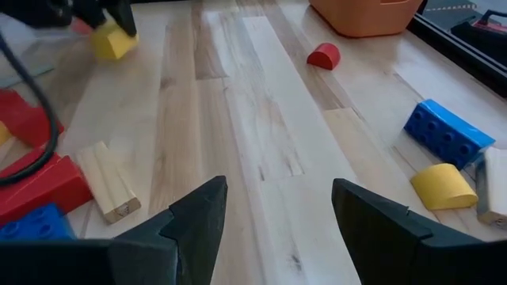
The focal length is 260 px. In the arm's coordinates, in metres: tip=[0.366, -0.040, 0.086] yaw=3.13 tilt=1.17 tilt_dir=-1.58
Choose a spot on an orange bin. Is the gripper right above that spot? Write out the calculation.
Orange bin: at (360, 18)
Where the gripper would land: (272, 269)
Error right in the image ≈ 0.139 m
Error up in the image ≈ 0.334 m
Image right, in the arm's axes = (cos(yaw), sin(yaw)) = (cos(3.13), sin(3.13)) = (-1.000, 0.012)
Image up, in the arm's axes = (-sin(yaw), cos(yaw)) = (-0.012, -1.000)
Move = error right × image right + error up × image up = 0.139 × (-1.000, 0.012) + 0.334 × (-0.012, -1.000) = (-0.143, -0.332) m
Target = tip + move = (0.366, -0.040) + (-0.143, -0.332) = (0.223, -0.372) m
Length of the move = √((-0.143)² + (-0.332)²) = 0.361 m
Lined up (within 0.02 m)? 0.361 ≥ 0.02, so no
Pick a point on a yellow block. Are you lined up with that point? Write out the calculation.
Yellow block: at (442, 188)
Where the gripper would land: (272, 269)
Error right in the image ≈ 0.133 m
Error up in the image ≈ 0.055 m
Image right, in the arm's axes = (cos(yaw), sin(yaw)) = (cos(3.13), sin(3.13)) = (-1.000, 0.012)
Image up, in the arm's axes = (-sin(yaw), cos(yaw)) = (-0.012, -1.000)
Move = error right × image right + error up × image up = 0.133 × (-1.000, 0.012) + 0.055 × (-0.012, -1.000) = (-0.134, -0.053) m
Target = tip + move = (0.366, -0.040) + (-0.134, -0.053) = (0.232, -0.093) m
Length of the move = √((-0.134)² + (-0.053)²) = 0.144 m
Lined up (within 0.02 m)? 0.144 ≥ 0.02, so no
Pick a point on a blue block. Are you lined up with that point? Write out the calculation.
Blue block: at (451, 138)
Where the gripper would land: (272, 269)
Error right in the image ≈ 0.160 m
Error up in the image ≈ 0.100 m
Image right, in the arm's axes = (cos(yaw), sin(yaw)) = (cos(3.13), sin(3.13)) = (-1.000, 0.012)
Image up, in the arm's axes = (-sin(yaw), cos(yaw)) = (-0.012, -1.000)
Move = error right × image right + error up × image up = 0.160 × (-1.000, 0.012) + 0.100 × (-0.012, -1.000) = (-0.161, -0.098) m
Target = tip + move = (0.366, -0.040) + (-0.161, -0.098) = (0.205, -0.138) m
Length of the move = √((-0.161)² + (-0.098)²) = 0.188 m
Lined up (within 0.02 m)? 0.188 ≥ 0.02, so no
